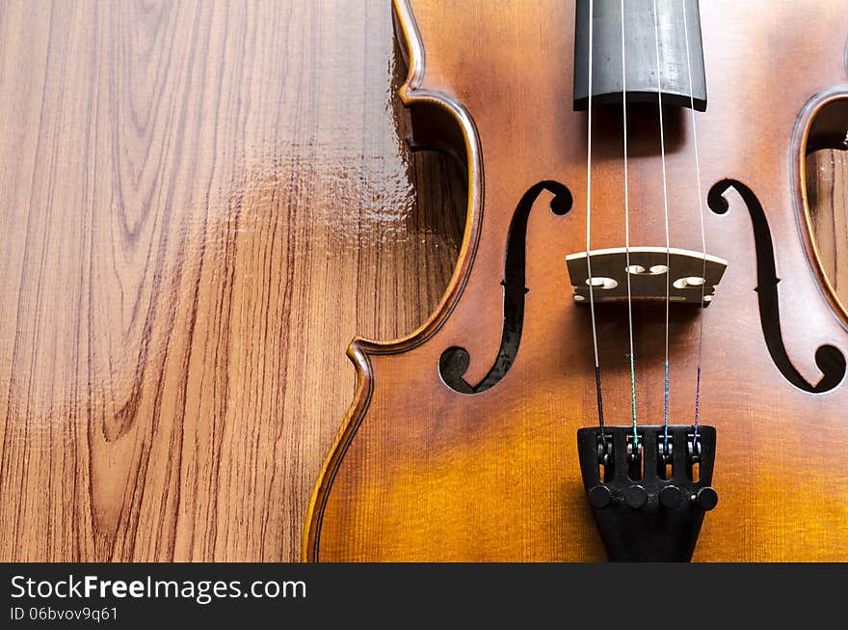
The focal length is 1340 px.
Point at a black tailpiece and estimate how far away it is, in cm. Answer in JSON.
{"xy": [649, 488], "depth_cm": 35.7}
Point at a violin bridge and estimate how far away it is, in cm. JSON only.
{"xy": [647, 274], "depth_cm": 38.8}
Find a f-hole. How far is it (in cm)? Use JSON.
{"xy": [770, 295], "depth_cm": 40.3}
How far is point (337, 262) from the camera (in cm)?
49.4
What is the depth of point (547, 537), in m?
0.376
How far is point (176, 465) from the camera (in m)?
0.473
